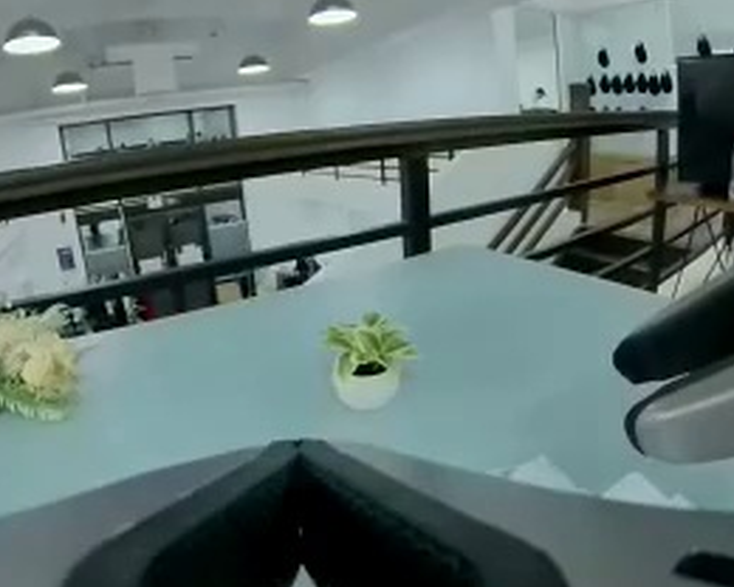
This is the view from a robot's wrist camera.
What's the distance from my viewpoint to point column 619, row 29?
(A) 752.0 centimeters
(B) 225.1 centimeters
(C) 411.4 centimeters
C
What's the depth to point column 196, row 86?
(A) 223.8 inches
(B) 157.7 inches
A
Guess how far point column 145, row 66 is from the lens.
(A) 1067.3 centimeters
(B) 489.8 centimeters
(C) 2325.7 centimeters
B
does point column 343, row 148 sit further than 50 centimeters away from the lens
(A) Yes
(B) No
A
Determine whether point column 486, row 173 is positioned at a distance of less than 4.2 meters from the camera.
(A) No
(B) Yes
B
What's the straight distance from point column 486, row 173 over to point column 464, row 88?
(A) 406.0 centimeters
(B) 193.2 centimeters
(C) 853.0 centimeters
B
